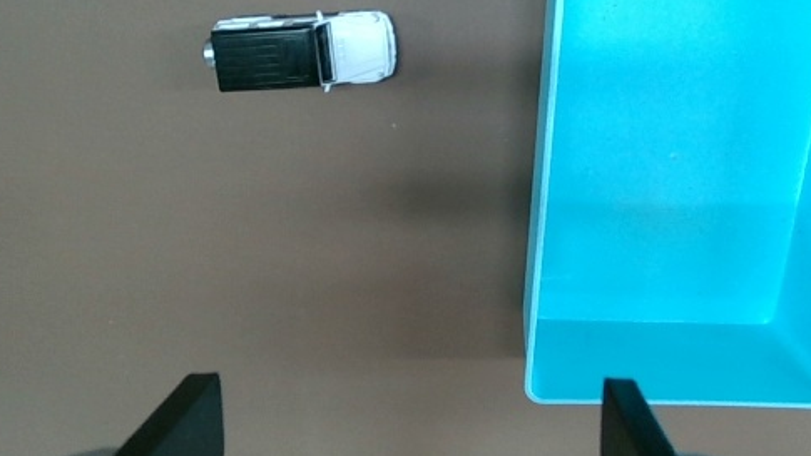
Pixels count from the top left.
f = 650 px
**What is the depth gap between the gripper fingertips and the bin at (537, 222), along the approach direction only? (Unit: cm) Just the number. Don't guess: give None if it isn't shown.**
27.8

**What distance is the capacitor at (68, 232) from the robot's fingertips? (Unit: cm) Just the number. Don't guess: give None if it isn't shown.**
None

